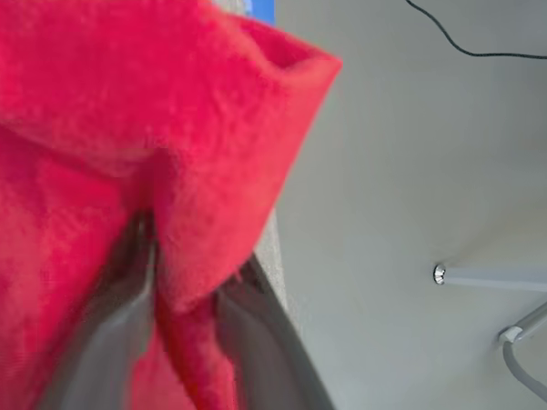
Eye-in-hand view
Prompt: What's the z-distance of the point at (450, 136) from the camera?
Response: About 108.3 cm.

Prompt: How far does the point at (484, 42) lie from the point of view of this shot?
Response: About 114.5 cm.

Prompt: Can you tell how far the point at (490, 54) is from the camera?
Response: About 115.6 cm.

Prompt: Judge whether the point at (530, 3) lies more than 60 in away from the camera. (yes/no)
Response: No.

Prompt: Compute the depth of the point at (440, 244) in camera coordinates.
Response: About 105.2 cm.

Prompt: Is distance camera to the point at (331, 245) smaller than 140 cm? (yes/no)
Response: Yes.

